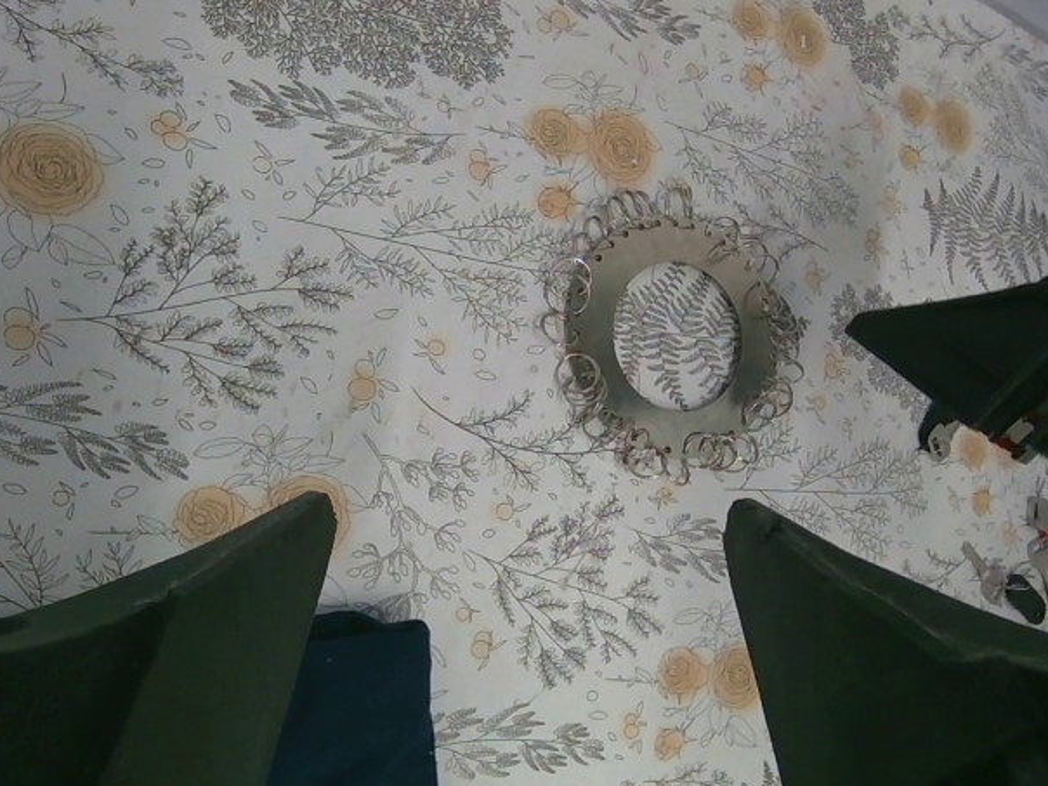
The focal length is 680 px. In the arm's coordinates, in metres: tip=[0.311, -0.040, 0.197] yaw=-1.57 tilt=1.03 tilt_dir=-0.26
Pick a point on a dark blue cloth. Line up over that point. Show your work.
Dark blue cloth: pixel (353, 771)
Spot straight below the gripper: (370, 499)
Offset right in the picture ≈ -0.010 m
Offset up in the picture ≈ -0.114 m
Picture right, in the arm's axes = (cos(yaw), sin(yaw)) = (cos(-1.57), sin(-1.57)) = (0.001, -1.000)
Picture up, in the arm's axes = (-sin(yaw), cos(yaw)) = (1.000, 0.001)
Move = offset right * picture right + offset up * picture up = -0.010 * (0.001, -1.000) + (-0.114) * (1.000, 0.001) = (-0.114, 0.010) m
New position = tip + move = (0.311, -0.040) + (-0.114, 0.010) = (0.197, -0.030) m
Distance to move = sqrt((-0.114)^2 + 0.010^2) = 0.114 m
Lined up to begin with (within 0.02 m)? 0.114 >= 0.02, so no
